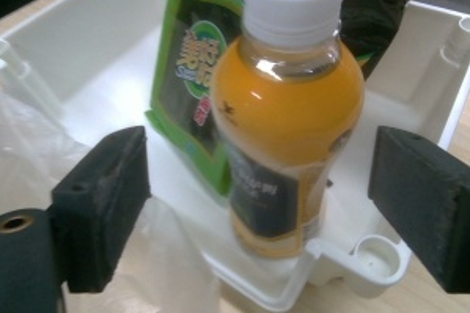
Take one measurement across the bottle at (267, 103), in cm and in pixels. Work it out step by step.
Real span ≈ 5.5 cm
Edges: (211, 103), (362, 103)
Span in pixels = 362 − 211 = 151 px
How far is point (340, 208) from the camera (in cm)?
22.9
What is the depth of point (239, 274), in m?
0.208
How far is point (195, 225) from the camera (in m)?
0.230
